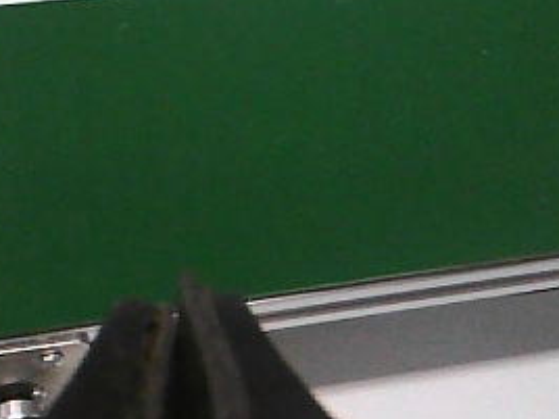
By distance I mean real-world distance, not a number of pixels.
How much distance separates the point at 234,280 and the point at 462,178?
93mm

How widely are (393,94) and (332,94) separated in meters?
0.02

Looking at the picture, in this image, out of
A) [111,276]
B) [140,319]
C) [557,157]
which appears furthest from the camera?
[557,157]

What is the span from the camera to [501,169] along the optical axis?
376mm

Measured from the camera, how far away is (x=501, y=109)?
39.3 cm

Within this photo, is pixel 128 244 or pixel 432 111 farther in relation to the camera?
pixel 432 111

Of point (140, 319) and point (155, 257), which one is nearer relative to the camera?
point (140, 319)

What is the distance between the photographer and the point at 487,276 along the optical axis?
0.35 m

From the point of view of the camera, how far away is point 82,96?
0.37 meters

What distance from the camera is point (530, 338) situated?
0.41 meters

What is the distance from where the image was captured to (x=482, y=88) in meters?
0.40

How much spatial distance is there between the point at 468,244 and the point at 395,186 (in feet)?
0.10

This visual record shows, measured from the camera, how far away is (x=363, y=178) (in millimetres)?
367

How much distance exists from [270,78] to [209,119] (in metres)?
0.03

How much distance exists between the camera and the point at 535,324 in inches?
15.65

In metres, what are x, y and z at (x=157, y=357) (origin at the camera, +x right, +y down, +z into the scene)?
(-0.012, 0.015, 0.103)

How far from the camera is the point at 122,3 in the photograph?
1.324 ft

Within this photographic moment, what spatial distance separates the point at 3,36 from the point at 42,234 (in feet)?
0.31

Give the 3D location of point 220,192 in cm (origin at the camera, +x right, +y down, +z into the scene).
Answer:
(-2.1, -0.6, 35.5)

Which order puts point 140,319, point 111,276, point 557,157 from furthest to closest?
point 557,157 → point 111,276 → point 140,319

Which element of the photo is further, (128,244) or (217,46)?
(217,46)

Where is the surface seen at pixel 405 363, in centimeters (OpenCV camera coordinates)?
(4.7, 5.7, 39.8)

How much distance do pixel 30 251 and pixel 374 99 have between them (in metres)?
0.14
